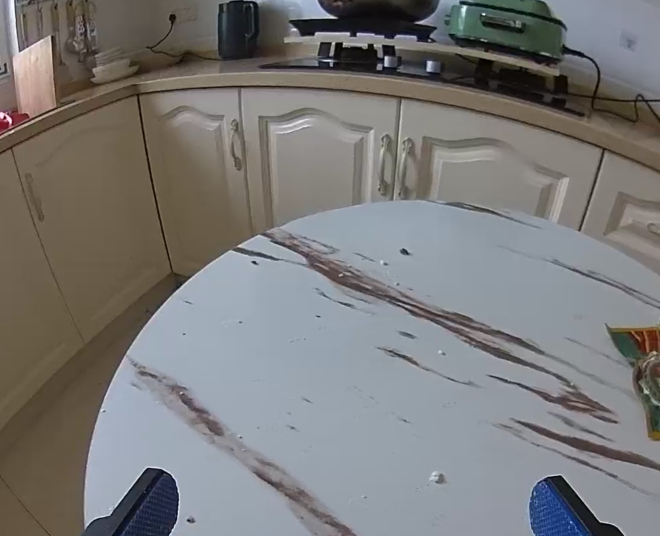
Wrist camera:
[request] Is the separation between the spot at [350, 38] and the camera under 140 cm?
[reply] yes
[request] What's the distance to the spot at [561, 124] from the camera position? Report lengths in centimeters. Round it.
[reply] 70 cm
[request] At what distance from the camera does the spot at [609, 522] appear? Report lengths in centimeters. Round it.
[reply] 18 cm
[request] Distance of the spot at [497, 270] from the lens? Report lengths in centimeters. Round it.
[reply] 40 cm
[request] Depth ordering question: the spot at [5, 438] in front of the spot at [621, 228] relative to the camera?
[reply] no
